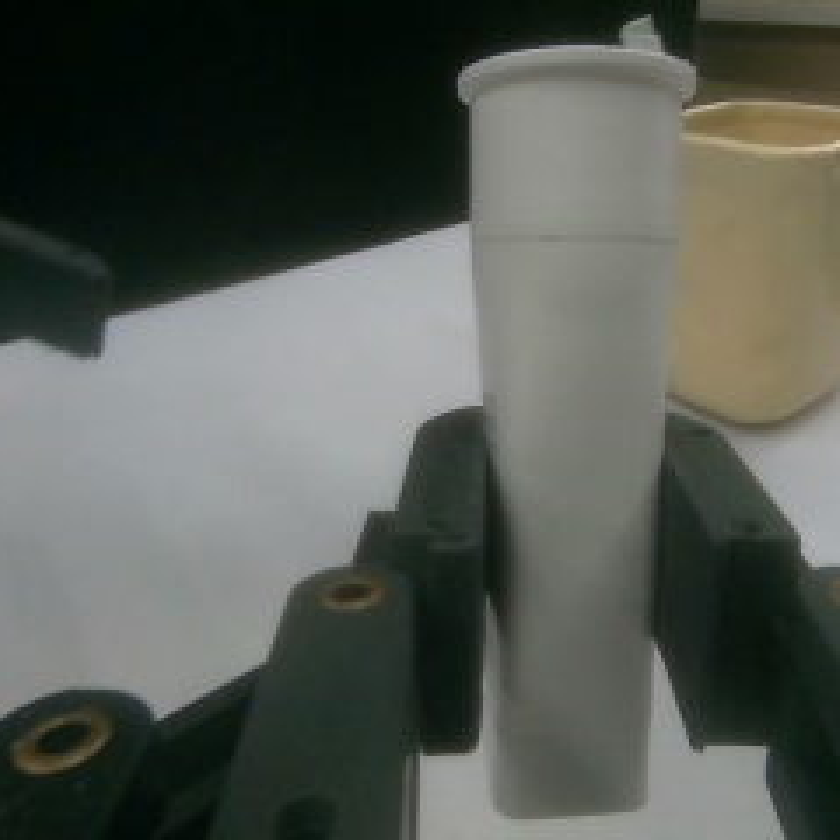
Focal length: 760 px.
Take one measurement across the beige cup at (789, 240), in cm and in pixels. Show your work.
Real size ≈ 13.1 cm
Endpoints: (777, 417), (799, 107)
Apparent size = √((799 − 777)² + (417 − 107)²) = 311 px
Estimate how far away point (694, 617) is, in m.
0.075
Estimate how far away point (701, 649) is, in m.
0.073
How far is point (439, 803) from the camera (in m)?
0.179
